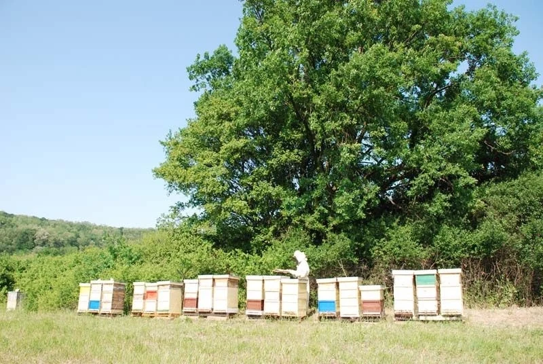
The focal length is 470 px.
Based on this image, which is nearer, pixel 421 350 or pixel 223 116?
pixel 421 350

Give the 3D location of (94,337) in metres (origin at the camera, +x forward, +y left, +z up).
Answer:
(9.10, 3.43, -3.01)

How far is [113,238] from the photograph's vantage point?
77.6 ft

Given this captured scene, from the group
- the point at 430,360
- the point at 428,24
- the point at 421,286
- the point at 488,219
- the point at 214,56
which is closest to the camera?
the point at 430,360

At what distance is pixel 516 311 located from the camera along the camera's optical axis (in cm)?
1432

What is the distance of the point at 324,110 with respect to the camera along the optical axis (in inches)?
747

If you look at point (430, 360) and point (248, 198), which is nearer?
point (430, 360)

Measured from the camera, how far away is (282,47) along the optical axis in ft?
63.2

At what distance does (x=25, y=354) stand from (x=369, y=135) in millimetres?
15320

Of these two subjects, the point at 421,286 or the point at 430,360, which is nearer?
the point at 430,360

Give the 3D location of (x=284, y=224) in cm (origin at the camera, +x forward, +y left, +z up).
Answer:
(2127, -60, -192)

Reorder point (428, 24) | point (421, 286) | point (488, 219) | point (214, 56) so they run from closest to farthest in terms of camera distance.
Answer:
1. point (421, 286)
2. point (488, 219)
3. point (428, 24)
4. point (214, 56)

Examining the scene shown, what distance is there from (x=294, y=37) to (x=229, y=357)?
1455 cm

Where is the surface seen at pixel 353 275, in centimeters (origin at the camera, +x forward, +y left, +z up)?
(1834, -319, -364)

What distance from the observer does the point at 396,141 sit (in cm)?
1892

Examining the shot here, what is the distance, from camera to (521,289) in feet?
55.5

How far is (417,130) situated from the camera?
20.6 m

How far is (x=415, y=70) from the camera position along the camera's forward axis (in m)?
19.9

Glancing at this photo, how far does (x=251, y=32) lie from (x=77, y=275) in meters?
13.5

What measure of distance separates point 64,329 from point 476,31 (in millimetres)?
20568

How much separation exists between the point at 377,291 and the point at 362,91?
8254 millimetres

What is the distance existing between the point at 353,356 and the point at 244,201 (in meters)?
13.5

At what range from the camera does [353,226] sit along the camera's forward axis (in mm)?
19266
